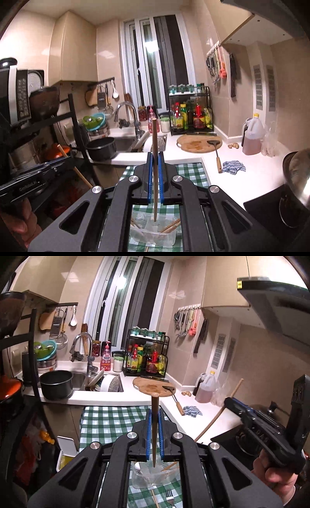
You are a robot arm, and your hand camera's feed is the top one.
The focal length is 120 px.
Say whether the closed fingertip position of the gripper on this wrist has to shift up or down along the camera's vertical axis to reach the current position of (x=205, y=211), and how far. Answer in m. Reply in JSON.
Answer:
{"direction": "down", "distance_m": 0.019}

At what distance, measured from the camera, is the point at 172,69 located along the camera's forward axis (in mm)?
1176

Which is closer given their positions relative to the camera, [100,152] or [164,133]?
[100,152]

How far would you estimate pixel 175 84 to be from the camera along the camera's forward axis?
121.9cm

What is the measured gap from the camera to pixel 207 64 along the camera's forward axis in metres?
0.913

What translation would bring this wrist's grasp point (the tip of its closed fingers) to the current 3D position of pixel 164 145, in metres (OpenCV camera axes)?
(0.075, 0.106, 0.772)

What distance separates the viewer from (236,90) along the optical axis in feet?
2.034

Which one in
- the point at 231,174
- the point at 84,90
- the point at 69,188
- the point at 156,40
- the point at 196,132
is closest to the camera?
the point at 231,174

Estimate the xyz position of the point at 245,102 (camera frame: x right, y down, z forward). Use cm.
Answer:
(62.8, -16.8, 62.8)

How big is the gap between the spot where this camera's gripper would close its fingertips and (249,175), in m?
0.564

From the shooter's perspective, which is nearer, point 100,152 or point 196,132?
point 100,152

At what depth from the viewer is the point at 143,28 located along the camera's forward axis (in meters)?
1.075

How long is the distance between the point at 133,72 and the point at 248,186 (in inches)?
57.05

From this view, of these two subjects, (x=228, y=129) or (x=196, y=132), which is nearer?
(x=228, y=129)

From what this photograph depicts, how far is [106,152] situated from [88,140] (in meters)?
0.347

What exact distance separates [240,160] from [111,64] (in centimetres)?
146.6

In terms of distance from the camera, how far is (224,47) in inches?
21.66

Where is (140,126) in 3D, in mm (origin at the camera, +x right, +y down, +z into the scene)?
(-151, 2, 1222)

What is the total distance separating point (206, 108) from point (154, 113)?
0.513m

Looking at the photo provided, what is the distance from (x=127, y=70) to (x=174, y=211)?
1.386 metres

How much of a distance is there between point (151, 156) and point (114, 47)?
1.437 m

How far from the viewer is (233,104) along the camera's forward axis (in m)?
0.654

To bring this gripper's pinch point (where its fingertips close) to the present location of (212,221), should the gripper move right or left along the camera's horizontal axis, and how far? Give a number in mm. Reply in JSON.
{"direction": "right", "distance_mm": 33}

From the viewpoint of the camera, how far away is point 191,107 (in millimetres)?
1089

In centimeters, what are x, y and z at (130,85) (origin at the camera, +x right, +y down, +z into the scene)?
(-29.1, -48.7, 132.0)

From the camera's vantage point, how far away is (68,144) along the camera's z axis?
3.169 feet

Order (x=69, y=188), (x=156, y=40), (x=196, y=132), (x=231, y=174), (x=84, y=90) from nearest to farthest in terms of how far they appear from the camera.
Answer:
1. (x=231, y=174)
2. (x=69, y=188)
3. (x=196, y=132)
4. (x=156, y=40)
5. (x=84, y=90)
